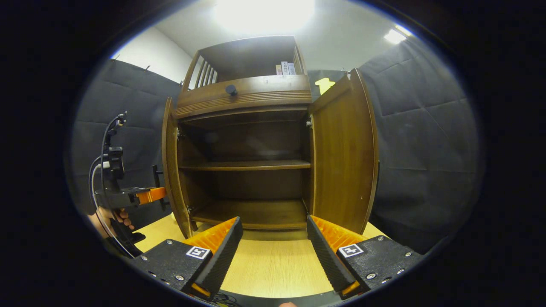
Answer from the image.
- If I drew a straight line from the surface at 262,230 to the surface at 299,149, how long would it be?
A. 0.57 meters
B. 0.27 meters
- A
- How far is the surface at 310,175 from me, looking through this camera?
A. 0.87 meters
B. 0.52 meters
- B
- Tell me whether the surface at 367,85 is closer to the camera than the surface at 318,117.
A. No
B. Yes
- A
